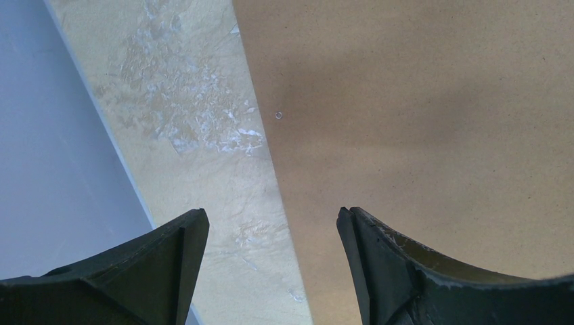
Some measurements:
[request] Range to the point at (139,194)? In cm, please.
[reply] 24.6 cm
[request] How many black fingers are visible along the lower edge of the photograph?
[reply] Two black fingers
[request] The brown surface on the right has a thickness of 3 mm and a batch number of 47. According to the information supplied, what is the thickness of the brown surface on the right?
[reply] The thickness of the brown surface is 3 mm.
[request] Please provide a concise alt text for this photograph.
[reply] Black fingers extend over a plain brown surface beside a pale, scuffed strip and a blue-grey area.
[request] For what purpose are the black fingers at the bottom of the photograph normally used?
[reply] Grasping and holding objects
